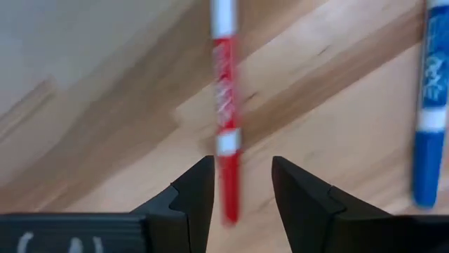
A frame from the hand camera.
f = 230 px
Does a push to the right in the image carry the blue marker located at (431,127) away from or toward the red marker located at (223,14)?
away from

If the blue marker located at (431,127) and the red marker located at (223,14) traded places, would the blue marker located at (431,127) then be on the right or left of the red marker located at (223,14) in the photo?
left

